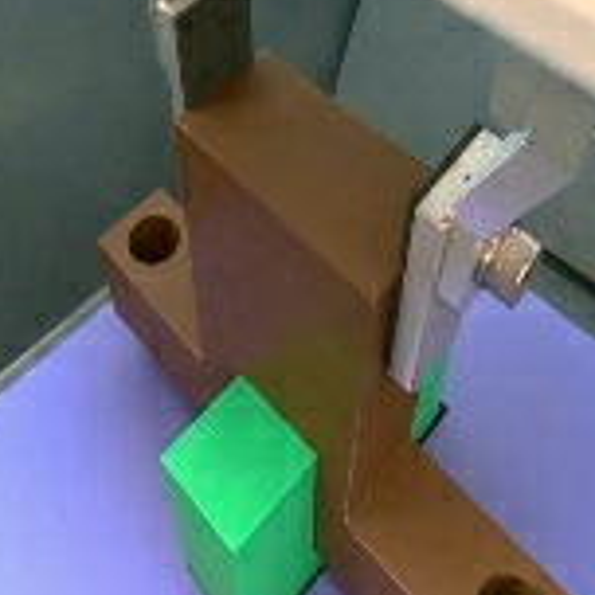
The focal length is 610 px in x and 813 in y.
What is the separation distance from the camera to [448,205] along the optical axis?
0.349 feet

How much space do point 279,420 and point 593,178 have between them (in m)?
0.25

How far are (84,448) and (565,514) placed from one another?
17.5 centimetres

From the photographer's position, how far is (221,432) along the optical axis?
0.16 meters

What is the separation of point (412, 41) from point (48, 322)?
25.5cm

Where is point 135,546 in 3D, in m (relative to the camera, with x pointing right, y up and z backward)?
(-0.056, -0.064, -0.203)

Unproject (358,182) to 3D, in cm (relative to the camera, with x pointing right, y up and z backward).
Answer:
(1.3, 1.8, -13.2)

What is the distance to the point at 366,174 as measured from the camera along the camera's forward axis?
0.436 ft

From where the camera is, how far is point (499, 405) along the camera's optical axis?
0.772ft

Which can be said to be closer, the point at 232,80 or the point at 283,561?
the point at 232,80

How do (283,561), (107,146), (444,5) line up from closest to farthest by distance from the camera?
(283,561) < (107,146) < (444,5)

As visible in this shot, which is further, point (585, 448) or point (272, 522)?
point (585, 448)

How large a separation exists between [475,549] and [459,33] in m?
0.28

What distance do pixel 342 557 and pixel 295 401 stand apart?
4.5 centimetres

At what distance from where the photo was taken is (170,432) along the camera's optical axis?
0.23 m

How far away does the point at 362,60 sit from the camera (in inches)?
16.49

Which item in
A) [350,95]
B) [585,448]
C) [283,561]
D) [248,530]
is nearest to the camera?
[248,530]

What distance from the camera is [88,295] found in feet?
1.12

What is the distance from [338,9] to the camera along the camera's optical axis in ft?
1.38

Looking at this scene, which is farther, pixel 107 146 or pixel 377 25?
pixel 377 25

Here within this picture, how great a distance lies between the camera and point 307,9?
0.40 meters

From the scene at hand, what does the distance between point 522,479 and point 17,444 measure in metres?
0.19

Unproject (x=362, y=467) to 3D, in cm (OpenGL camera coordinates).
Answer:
(1.7, -3.3, -15.6)
